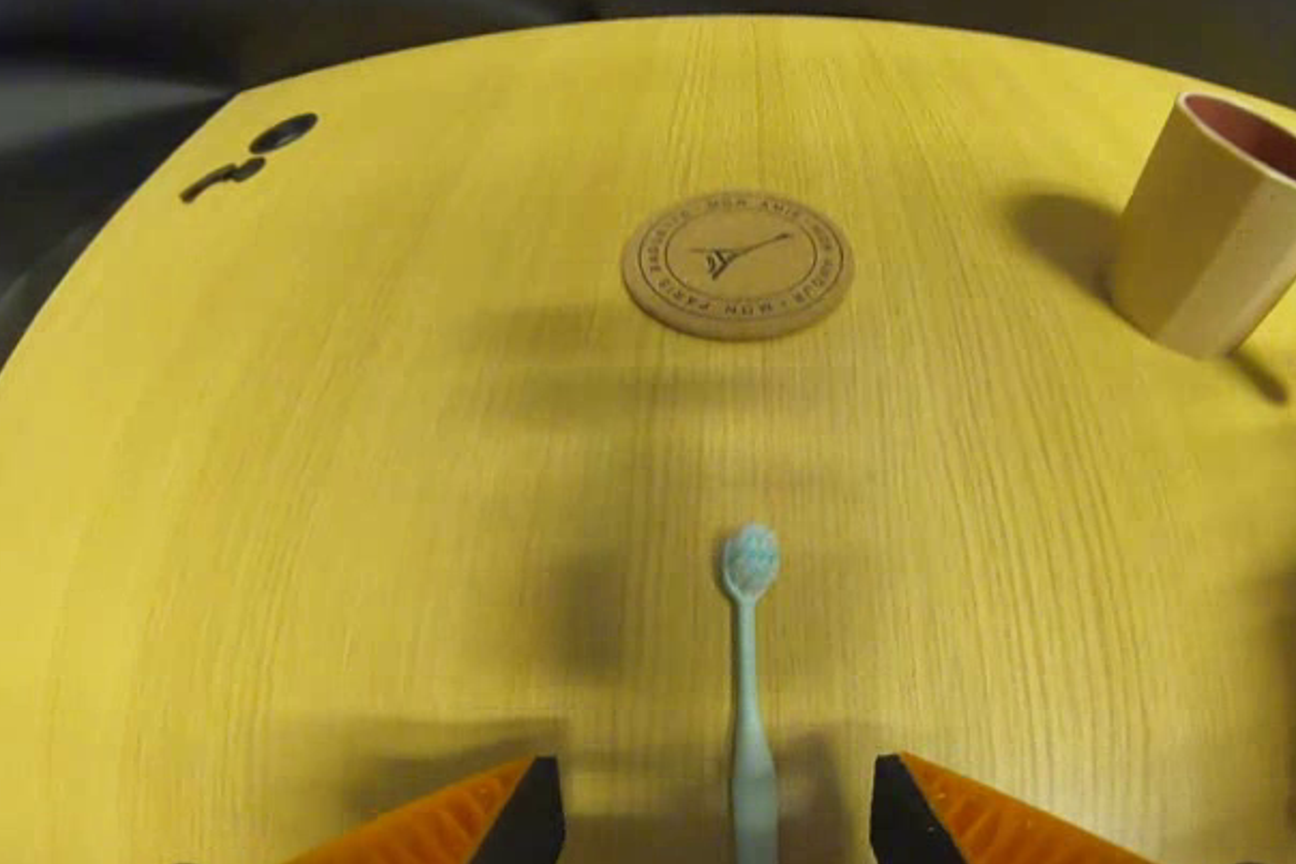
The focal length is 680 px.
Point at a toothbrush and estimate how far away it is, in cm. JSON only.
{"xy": [754, 545], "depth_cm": 20.3}
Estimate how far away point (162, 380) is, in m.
0.244
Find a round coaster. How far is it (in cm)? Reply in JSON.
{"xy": [734, 256], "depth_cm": 27.3}
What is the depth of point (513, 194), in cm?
30.3
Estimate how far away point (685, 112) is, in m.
0.342
